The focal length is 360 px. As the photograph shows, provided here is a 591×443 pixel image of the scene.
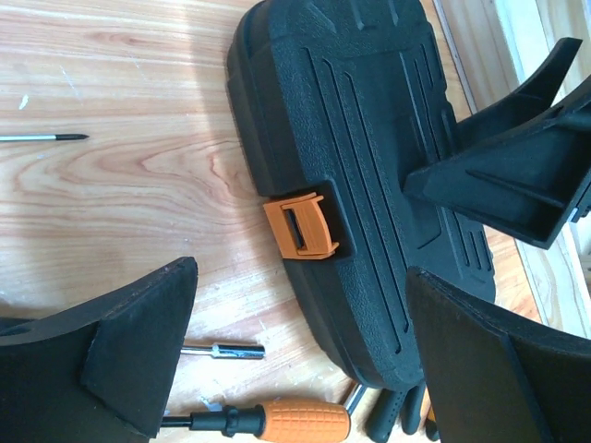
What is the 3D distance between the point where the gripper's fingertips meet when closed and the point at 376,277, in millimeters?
70

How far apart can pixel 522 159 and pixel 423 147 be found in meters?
0.06

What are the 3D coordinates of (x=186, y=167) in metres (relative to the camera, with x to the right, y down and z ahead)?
(-0.067, -0.033, 0.210)

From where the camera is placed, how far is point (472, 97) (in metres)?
0.37

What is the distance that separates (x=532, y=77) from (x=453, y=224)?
0.12 m

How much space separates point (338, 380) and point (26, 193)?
0.23m

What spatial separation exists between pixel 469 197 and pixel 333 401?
17.2 centimetres

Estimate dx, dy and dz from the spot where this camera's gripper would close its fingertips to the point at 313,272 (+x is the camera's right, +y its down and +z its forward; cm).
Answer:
(0.8, 0.9, 6.1)

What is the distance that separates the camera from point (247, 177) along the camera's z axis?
0.23m

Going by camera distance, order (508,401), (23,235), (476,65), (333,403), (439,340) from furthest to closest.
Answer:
(476,65), (333,403), (23,235), (439,340), (508,401)

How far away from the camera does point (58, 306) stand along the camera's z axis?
6.78 inches

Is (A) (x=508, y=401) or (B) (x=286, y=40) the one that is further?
(B) (x=286, y=40)

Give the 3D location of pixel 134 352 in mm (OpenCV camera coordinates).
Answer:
(-44, 34, 95)

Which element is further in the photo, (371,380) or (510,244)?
(510,244)

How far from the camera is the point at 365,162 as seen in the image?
200 millimetres

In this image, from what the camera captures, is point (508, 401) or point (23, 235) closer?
point (508, 401)

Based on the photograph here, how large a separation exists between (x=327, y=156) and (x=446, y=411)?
12.5 centimetres

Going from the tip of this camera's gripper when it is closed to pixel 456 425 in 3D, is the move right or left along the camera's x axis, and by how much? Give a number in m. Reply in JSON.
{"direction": "right", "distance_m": 0.043}

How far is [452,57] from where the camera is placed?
0.37m

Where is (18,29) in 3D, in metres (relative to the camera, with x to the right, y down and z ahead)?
(-0.133, -0.092, 0.168)

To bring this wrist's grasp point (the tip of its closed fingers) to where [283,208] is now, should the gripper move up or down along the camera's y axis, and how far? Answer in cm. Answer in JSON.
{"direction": "up", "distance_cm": 2.8}

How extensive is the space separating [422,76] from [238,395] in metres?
0.23

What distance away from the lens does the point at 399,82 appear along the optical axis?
0.22 meters

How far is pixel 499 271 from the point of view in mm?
401

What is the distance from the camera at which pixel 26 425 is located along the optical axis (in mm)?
63

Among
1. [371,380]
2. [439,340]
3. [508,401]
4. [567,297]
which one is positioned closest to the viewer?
[508,401]

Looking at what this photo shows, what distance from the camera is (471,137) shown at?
27.6cm
